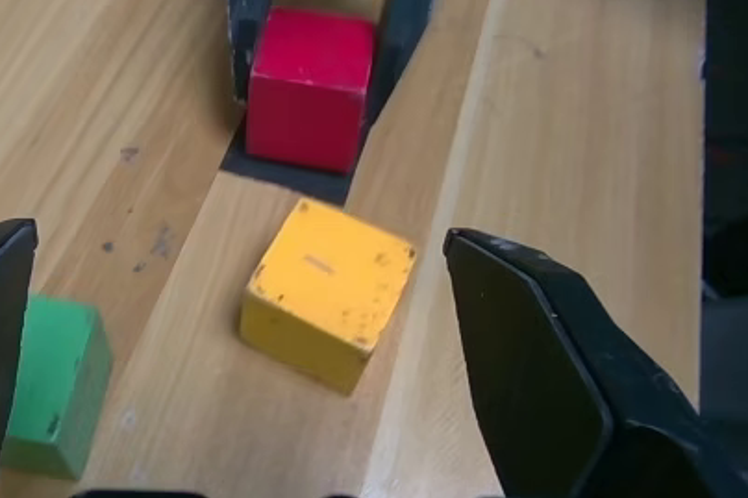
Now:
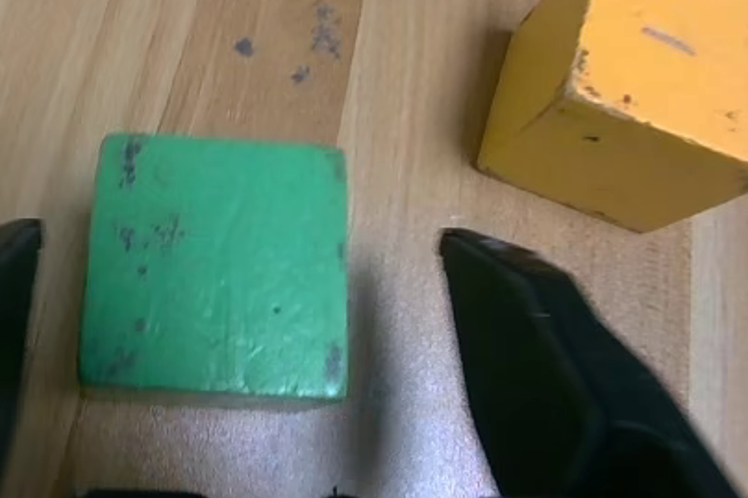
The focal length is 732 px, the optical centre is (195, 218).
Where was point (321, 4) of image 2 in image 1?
[164, 224]
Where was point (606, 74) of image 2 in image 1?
[272, 281]
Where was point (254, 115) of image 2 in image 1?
[102, 290]
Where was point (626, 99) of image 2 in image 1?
[281, 296]
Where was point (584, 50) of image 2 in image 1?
[262, 266]
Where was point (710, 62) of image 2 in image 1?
[342, 279]
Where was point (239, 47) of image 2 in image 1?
[104, 246]
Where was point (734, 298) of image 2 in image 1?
[400, 447]
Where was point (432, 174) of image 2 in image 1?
[208, 340]
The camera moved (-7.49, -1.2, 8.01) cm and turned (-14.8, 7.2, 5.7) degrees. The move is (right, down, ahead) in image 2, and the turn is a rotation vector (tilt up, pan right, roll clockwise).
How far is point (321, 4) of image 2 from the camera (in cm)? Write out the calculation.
In image 1: (164, 224)
Lens distortion: small
With the camera's turn undone = (164, 224) rotated by (14.8, -7.2, -5.7) degrees = (59, 38)
Disparity in x = 59 - 321 = -262 px
Pixels from centre = 59 - 195 = -136 px
Depth = (focal length · move right - pixels from centre · move ahead) / disparity = (732 · (-7.49) - (-136) · 8.01) / (-262) = (-5482.68 - (-1089.36)) / (-262) = -4393.32 / (-262) = 16.8 cm
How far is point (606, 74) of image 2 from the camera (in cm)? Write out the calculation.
In image 1: (272, 281)
Lens distortion: small
With the camera's turn undone = (272, 281) rotated by (14.8, -7.2, -5.7) degrees = (176, 87)
Disparity in x = 176 - 606 = -430 px
Pixels from centre = 176 - 195 = -19 px
Depth = (focal length · move right - pixels from centre · move ahead) / disparity = (732 · (-7.49) - (-19) · 8.01) / (-430) = (-5482.68 - (-152.19)) / (-430) = -5330.49 / (-430) = 12.4 cm
